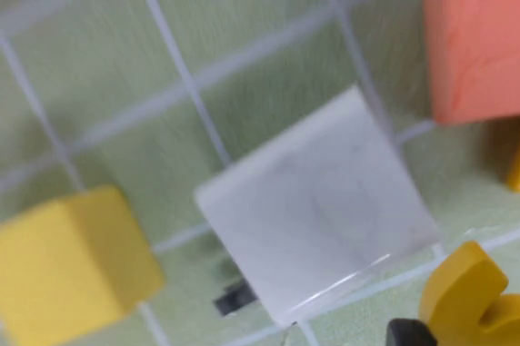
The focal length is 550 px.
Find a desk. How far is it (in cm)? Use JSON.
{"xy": [109, 117], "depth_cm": 17.4}
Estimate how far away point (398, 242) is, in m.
0.142
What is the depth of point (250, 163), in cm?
14.0
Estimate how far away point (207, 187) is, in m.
0.144
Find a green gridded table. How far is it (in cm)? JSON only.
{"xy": [100, 100], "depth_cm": 17.3}
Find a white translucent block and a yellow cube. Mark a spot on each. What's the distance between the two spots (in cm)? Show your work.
White translucent block: pixel (314, 205), depth ≈ 14.1 cm
Yellow cube: pixel (68, 267), depth ≈ 15.1 cm
Gap across the image ≈ 6.8 cm
Depth gap = 15.1 − 14.1 = 1.0 cm
Total distance = √(gap across the image² + depth gap²) = √(6.8² + 1.0²) = 6.9 cm
